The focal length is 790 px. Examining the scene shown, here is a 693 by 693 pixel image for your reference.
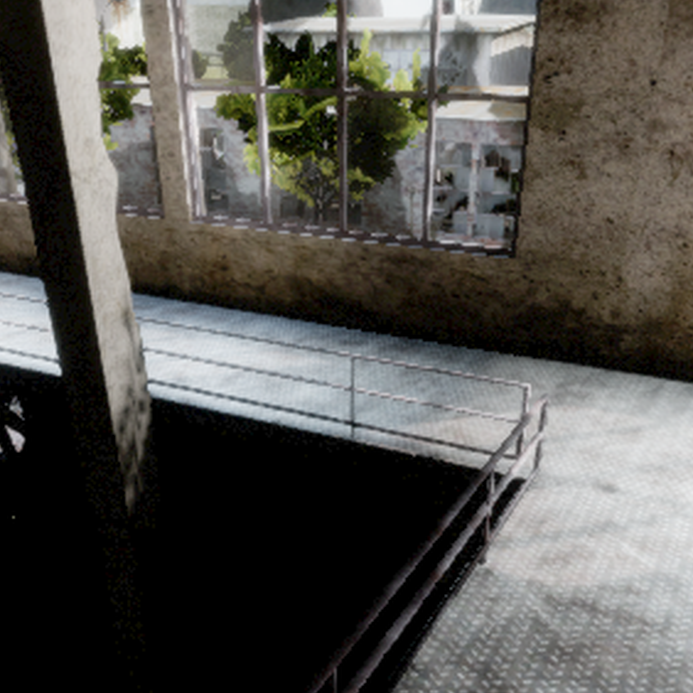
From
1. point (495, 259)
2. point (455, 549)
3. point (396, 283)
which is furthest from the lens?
point (396, 283)

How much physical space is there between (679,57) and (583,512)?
3.79 metres

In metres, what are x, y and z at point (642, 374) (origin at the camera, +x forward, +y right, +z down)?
(7.39, 2.77, 0.31)

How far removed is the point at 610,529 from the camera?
4.80 m

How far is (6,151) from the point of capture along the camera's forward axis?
16821 millimetres

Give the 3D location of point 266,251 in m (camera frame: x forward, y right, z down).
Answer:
(8.98, -0.85, -0.93)

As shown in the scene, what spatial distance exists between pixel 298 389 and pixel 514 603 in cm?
342

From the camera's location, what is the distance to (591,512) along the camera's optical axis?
5.01 metres

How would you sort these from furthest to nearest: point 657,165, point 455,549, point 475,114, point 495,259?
point 475,114 > point 495,259 > point 657,165 > point 455,549

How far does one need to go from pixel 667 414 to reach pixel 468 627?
3.47 m

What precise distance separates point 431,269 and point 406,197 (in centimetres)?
2373

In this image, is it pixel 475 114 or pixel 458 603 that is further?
pixel 475 114

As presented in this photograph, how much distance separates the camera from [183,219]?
30.8ft

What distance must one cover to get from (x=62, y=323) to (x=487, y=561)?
12.5 ft

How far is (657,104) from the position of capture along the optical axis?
683 cm

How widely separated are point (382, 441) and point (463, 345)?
2419 mm

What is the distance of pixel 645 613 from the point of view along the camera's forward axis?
3983mm

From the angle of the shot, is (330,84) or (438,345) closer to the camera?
(438,345)

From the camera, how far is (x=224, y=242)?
9.20 meters

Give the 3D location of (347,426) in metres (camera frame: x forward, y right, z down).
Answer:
(6.31, 0.02, 0.67)

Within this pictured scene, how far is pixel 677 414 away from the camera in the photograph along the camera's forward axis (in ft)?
21.5

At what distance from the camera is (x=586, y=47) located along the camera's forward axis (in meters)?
6.99
